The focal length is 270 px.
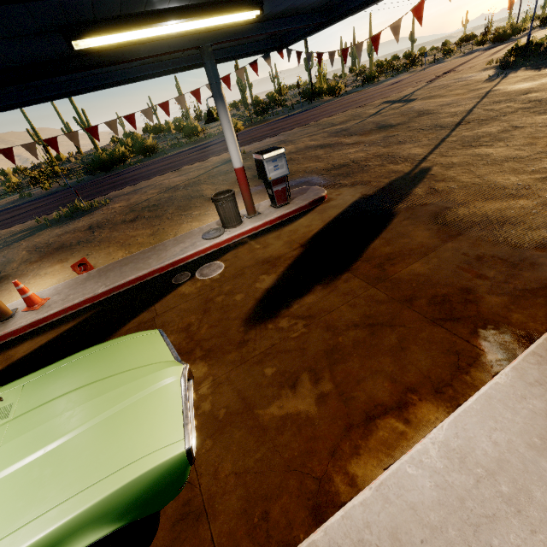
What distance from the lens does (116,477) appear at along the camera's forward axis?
2037mm

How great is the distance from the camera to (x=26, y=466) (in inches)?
87.0

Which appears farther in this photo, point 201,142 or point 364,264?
point 201,142

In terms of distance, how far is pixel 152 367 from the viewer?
9.50 feet

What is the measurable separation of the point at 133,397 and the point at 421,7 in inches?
292

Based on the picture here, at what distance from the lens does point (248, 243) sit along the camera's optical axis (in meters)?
6.96

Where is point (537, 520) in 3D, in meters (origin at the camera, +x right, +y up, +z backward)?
(1.82, -1.71, -1.89)

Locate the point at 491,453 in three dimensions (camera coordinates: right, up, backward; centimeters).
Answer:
(180, -148, -225)

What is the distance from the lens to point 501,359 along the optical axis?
3076mm

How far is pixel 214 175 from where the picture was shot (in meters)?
13.1

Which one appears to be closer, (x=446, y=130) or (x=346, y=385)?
(x=346, y=385)

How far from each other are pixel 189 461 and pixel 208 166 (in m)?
15.2

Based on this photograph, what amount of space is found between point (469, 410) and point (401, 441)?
0.69 m

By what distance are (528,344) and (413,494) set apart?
2.28 metres

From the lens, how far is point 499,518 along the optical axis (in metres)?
1.94

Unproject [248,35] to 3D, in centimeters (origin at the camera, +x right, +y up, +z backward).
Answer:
(-56, 525, -604)

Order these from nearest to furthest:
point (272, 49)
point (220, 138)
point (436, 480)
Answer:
point (436, 480) < point (272, 49) < point (220, 138)

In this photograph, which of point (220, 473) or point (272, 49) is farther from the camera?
point (272, 49)

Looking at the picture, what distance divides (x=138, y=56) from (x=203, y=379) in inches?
241

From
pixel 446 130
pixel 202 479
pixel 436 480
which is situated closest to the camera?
pixel 436 480

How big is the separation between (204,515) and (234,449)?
0.57m

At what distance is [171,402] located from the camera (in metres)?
2.56

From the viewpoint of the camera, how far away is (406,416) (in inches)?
111
